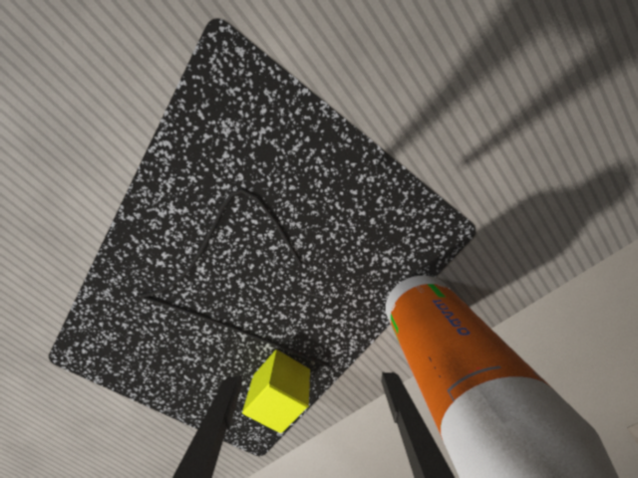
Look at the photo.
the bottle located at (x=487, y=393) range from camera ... 4 inches
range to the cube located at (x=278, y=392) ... 8 inches
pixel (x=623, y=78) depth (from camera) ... 7 inches
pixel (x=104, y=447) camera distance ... 11 inches
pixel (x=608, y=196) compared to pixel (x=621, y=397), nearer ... pixel (x=608, y=196)
